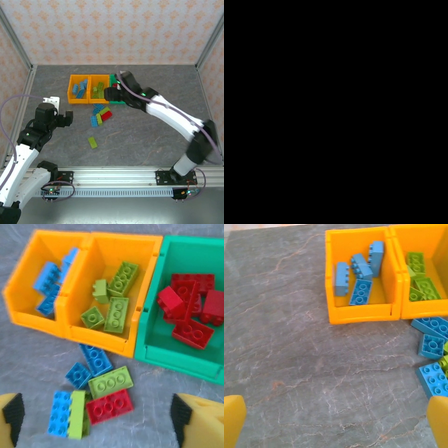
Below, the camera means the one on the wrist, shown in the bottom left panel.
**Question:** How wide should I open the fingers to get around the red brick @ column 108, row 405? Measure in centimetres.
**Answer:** 3.1 cm

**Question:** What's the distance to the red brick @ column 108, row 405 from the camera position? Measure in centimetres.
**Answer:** 28.6 cm

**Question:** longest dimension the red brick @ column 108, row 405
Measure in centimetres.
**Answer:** 6.6 cm

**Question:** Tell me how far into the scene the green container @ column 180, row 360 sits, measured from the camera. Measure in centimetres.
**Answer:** 25.6 cm

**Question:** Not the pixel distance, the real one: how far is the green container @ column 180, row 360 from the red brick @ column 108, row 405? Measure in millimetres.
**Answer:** 119 mm

